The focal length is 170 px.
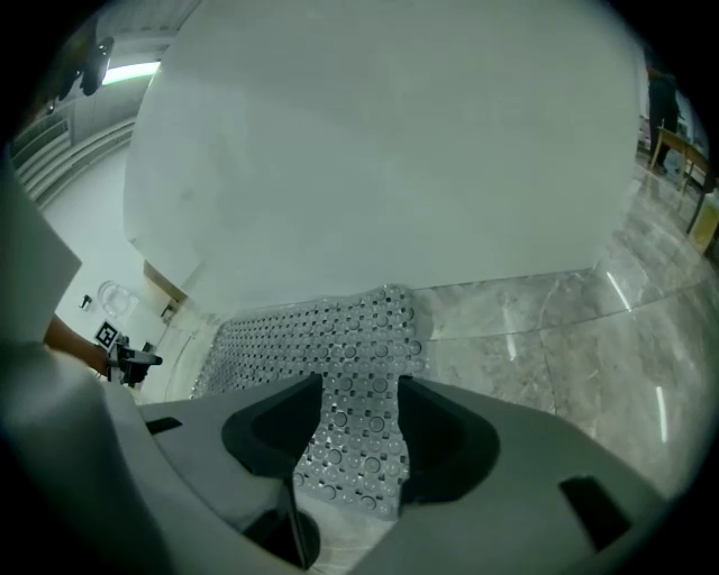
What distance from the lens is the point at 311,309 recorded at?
39.0cm

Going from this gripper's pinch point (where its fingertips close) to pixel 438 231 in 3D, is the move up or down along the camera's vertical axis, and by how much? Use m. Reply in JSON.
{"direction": "up", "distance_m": 0.145}

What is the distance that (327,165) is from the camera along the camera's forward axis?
20.9 centimetres

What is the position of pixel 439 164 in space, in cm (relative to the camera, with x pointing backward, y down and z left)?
(-18.0, -16.3, -10.3)

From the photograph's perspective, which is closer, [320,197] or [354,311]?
[320,197]

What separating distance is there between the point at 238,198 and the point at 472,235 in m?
0.42

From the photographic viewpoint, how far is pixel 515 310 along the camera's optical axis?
225mm

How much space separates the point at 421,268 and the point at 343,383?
0.24m

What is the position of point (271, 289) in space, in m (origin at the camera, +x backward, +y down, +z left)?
(-0.446, -0.001, 0.251)

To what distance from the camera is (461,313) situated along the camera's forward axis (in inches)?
10.50

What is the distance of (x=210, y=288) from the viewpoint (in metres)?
0.54

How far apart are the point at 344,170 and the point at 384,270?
0.615ft

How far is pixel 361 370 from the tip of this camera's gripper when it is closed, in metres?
0.17

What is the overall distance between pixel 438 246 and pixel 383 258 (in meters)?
0.10

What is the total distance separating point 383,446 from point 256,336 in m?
0.40

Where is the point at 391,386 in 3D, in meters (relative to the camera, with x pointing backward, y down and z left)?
(-0.227, 0.143, -0.045)

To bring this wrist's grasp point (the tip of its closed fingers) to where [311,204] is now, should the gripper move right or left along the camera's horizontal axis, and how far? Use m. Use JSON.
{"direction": "left", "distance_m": 0.073}

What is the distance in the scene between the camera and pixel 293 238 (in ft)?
1.02

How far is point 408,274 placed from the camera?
320 millimetres

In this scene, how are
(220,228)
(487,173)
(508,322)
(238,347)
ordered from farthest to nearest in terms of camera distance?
(238,347) > (220,228) > (508,322) > (487,173)

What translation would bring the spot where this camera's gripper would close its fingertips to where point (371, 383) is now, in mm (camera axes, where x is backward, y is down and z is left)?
(-134, 91, -23)

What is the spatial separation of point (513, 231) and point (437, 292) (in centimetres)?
17.2

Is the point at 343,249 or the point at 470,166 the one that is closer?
the point at 470,166

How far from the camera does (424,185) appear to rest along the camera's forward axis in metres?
0.20

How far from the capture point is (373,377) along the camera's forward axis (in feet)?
0.81

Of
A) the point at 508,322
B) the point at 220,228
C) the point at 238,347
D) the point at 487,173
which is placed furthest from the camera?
the point at 238,347

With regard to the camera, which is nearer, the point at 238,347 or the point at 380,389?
the point at 380,389
